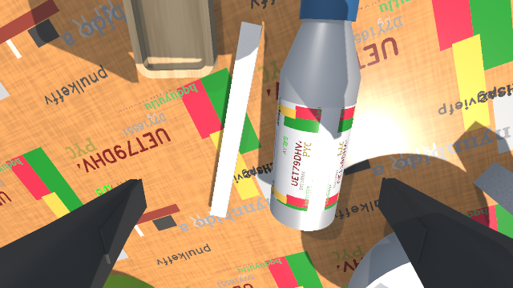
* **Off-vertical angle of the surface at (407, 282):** 90 deg
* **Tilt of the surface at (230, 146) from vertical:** 90 deg
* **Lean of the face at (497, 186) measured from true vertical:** 0 deg
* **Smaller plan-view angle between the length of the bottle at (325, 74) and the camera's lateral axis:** 87 deg
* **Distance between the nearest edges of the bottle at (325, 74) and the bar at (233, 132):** 1.9 cm
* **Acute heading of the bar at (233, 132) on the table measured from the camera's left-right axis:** 79 deg
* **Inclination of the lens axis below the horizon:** 66 deg
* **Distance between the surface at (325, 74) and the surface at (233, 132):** 8.0 cm
